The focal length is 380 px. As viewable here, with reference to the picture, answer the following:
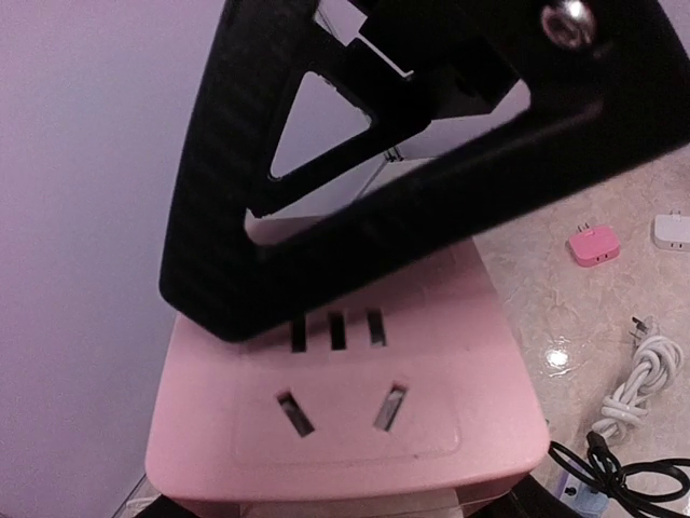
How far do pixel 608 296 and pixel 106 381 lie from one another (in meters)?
0.738

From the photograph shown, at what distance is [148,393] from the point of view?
57.2 cm

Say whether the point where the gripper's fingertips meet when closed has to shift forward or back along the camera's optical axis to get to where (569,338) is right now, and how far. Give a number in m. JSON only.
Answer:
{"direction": "forward", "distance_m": 0.283}

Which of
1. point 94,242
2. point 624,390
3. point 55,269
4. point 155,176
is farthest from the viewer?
point 155,176

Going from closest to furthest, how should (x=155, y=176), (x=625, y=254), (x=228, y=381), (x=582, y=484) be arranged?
(x=228, y=381) → (x=582, y=484) → (x=625, y=254) → (x=155, y=176)

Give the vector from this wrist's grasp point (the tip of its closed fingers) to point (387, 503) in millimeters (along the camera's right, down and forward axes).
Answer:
(5, -15, -46)

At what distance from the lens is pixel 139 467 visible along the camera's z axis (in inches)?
21.62

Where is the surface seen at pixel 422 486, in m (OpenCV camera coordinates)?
(0.010, 0.031, 0.045)

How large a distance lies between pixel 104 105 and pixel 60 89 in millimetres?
82

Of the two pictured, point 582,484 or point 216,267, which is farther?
point 582,484

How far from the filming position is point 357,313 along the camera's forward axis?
6.6 cm

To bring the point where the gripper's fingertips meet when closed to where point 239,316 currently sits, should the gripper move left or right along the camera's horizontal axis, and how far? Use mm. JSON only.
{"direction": "left", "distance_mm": 18}

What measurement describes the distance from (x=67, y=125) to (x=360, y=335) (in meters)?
0.621

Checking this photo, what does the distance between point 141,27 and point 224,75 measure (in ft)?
2.260

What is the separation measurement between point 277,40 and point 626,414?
13.68 inches

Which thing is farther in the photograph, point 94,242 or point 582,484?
point 94,242

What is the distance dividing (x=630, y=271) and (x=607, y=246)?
4.7 cm

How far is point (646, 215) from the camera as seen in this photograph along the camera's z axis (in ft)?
1.393

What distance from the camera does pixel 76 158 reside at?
47.0cm

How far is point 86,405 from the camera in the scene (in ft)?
1.607

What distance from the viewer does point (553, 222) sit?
51.6 centimetres

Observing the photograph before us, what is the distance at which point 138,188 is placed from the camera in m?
0.552

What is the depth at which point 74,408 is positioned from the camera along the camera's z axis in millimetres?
474

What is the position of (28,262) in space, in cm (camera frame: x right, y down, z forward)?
(-46.9, 0.5, 42.6)

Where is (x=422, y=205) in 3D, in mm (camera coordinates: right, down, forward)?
(10, -7, 47)

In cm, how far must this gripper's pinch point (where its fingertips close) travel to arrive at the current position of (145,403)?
62.1
